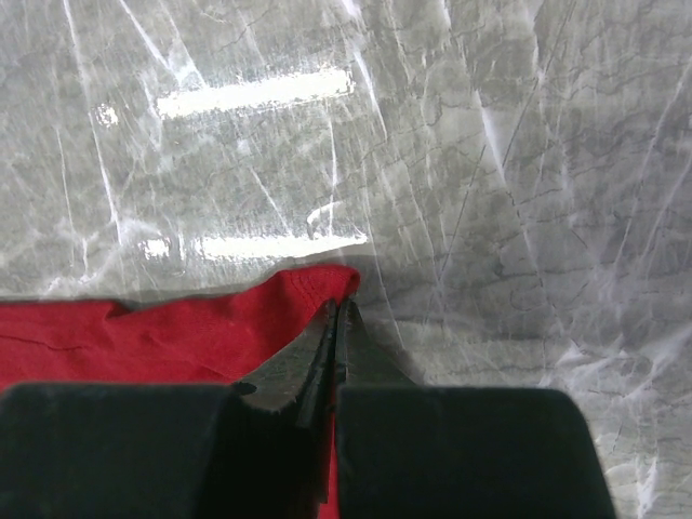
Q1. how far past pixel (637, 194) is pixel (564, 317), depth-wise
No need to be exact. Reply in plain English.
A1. Something like 0.02m.

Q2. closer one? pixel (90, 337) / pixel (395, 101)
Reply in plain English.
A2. Pixel (395, 101) is the nearer one.

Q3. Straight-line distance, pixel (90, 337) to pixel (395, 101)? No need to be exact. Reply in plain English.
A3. 0.18m

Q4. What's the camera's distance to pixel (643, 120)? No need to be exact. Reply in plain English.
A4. Its depth is about 0.10m.

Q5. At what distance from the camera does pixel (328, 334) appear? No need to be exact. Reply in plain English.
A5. Looks like 0.11m.

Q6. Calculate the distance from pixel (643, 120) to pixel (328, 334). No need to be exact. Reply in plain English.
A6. Around 0.10m, point to point.

